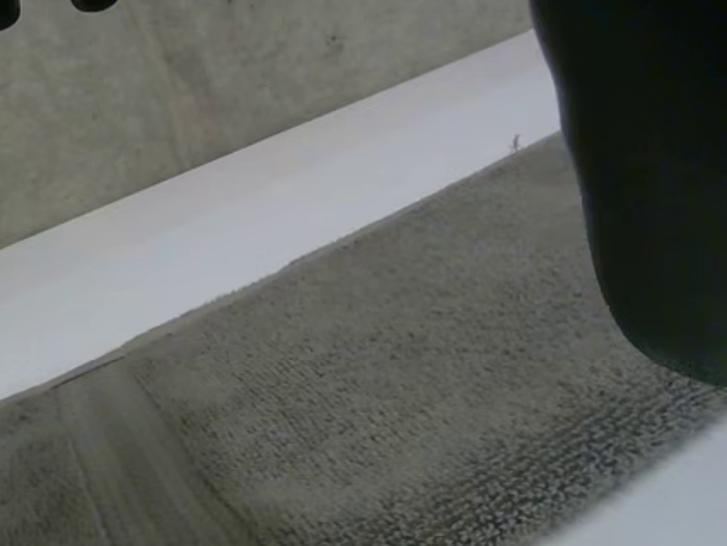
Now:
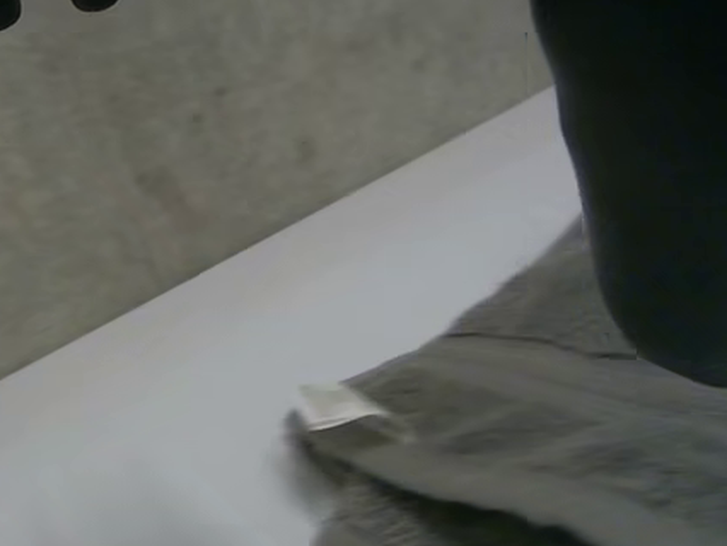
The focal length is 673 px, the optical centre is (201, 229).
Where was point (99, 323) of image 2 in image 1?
[117, 196]
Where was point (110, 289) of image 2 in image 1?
[130, 164]
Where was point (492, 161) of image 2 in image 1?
[523, 68]
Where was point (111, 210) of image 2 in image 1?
[137, 86]
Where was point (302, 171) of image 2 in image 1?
[330, 65]
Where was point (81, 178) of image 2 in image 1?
[109, 50]
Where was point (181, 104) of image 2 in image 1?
out of view
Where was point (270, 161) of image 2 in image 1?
[298, 51]
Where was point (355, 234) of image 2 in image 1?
[378, 128]
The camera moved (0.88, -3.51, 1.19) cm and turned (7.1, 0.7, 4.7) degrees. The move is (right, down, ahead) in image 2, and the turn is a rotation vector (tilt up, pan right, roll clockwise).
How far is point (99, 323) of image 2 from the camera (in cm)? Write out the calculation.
Same point in image 1: (117, 196)
Lens distortion: small
With the camera's turn undone = (117, 196) rotated by (-7.1, -0.7, -4.7) degrees = (109, 287)
Parallax in y = 287 - 323 = -36 px
Pixels from centre = 287 - 229 = 58 px
Depth = (focal length * move down - pixels from centre * move ahead) / parallax = (673 * (-3.51) - 58 * 1.19) / (-36) = (-2362.23 - 69.02) / (-36) = -2431.25 / (-36) = 67.5 cm
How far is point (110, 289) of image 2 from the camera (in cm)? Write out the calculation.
Same point in image 1: (130, 164)
Lens distortion: small
With the camera's turn undone = (130, 164) rotated by (-7.1, -0.7, -4.7) degrees = (120, 254)
Parallax in y = 254 - 289 = -35 px
Pixels from centre = 254 - 229 = 25 px
Depth = (focal length * move down - pixels from centre * move ahead) / parallax = (673 * (-3.51) - 25 * 1.19) / (-35) = (-2362.23 - 29.75) / (-35) = -2391.98 / (-35) = 68.3 cm
